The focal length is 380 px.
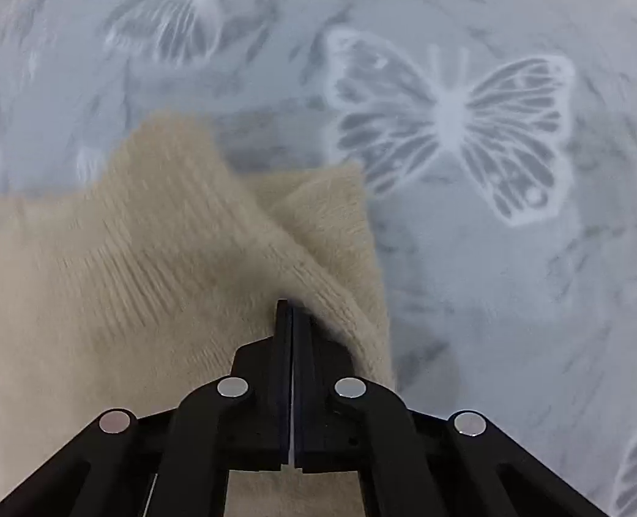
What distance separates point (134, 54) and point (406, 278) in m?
0.193

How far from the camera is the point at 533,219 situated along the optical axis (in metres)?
0.119

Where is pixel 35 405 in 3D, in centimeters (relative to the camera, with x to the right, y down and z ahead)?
(-14.9, 8.4, 15.0)

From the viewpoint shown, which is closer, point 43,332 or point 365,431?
point 365,431

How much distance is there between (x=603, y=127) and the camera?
0.114 meters

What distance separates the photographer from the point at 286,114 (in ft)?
0.475

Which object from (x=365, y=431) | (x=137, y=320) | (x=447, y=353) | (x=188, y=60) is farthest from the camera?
(x=188, y=60)

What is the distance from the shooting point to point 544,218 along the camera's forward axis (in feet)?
0.388

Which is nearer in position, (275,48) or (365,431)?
(365,431)

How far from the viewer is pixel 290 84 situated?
5.78 inches

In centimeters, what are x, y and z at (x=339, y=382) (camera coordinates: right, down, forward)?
(0.5, 2.8, 8.2)

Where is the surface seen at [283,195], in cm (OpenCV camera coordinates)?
(-1.3, -2.3, 13.5)

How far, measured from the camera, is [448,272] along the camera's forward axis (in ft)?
0.408

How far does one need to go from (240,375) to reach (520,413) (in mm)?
93

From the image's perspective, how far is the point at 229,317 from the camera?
5.19 inches

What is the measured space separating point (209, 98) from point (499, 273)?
0.465 feet

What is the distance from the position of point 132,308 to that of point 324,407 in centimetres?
9.8

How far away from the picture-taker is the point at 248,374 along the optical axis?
3.45 inches

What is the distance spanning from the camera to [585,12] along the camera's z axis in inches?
4.52

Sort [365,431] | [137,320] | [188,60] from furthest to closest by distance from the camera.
[188,60] → [137,320] → [365,431]

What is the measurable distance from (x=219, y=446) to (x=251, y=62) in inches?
6.08

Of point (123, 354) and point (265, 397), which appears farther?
point (123, 354)

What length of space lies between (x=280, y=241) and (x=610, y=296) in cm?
12.0
